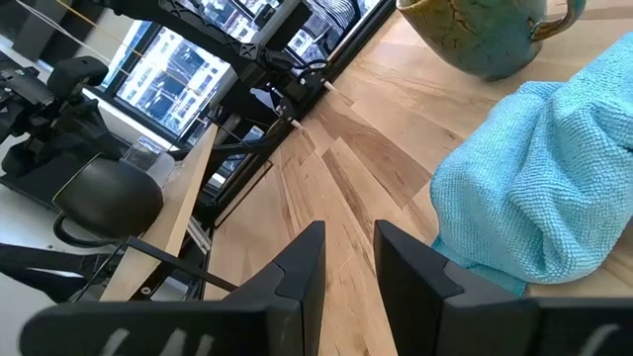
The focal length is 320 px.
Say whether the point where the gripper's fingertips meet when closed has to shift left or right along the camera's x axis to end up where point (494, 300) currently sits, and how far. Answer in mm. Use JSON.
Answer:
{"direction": "right", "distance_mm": 21}

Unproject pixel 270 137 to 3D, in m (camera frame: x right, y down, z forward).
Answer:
(-0.120, -0.094, 0.736)

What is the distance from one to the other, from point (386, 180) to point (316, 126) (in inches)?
11.72

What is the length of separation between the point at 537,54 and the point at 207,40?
1.694 ft

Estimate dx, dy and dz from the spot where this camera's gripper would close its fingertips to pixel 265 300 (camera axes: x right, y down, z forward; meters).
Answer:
(-0.021, 0.003, -0.052)

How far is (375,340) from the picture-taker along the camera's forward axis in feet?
0.804

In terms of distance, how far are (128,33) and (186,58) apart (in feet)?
1.739

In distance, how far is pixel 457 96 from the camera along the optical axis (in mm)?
339

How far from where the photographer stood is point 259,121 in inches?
41.53

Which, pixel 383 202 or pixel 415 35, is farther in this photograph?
pixel 415 35

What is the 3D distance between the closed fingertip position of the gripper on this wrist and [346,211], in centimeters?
26.8

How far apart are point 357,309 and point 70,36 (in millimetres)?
3658

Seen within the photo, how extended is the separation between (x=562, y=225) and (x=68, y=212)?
1.601 feet

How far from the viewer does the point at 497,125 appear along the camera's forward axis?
0.206 m

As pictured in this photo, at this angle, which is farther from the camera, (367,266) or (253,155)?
(253,155)

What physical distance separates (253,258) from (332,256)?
0.627 ft

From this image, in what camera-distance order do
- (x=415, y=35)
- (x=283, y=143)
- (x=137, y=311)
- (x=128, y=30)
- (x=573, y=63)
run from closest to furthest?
(x=137, y=311) < (x=573, y=63) < (x=415, y=35) < (x=283, y=143) < (x=128, y=30)

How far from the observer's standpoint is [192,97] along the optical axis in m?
3.344

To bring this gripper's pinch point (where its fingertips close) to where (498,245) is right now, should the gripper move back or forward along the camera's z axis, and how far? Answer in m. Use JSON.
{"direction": "forward", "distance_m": 0.067}

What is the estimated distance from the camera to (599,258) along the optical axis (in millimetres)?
148

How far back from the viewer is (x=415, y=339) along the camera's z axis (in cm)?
7.2

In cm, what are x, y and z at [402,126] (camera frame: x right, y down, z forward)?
(9.6, -6.4, 38.8)

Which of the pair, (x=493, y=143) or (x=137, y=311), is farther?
(x=493, y=143)

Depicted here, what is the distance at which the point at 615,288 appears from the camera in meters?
0.158

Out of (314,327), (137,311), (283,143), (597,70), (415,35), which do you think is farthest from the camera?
(283,143)

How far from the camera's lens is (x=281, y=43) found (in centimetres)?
96.0

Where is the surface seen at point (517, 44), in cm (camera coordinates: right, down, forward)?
(16.2, -11.1, 26.4)
